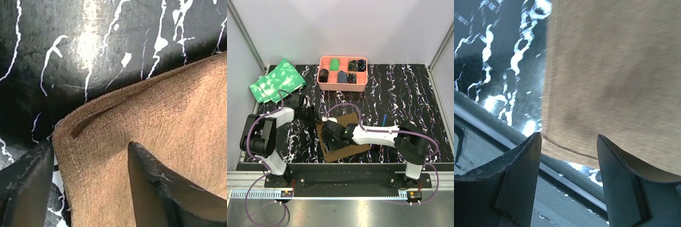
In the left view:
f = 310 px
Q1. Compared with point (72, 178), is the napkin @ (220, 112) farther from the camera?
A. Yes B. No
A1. A.

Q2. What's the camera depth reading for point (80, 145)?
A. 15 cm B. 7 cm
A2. A.

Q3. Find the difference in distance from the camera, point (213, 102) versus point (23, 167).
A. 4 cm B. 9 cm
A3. B.

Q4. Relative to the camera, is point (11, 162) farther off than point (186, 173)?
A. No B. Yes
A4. A.

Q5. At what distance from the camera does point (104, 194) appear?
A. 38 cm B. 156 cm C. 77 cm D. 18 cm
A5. D.

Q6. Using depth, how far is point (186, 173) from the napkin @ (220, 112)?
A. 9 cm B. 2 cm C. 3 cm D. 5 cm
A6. D.

